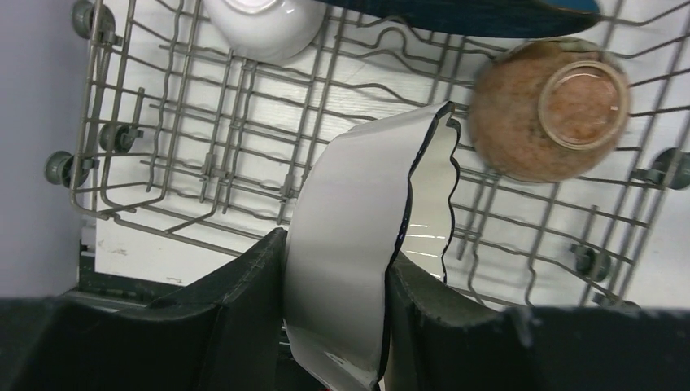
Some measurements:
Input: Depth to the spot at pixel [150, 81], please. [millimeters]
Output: Roughly 355 mm.
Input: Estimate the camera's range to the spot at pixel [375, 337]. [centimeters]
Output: Roughly 10.1 cm.
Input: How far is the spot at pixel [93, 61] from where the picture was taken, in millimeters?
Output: Roughly 269 mm.
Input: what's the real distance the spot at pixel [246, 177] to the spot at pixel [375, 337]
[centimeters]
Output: Roughly 29.2 cm.
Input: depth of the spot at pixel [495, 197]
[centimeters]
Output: Roughly 34.9 cm.
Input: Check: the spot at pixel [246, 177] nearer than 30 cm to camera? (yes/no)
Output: No.
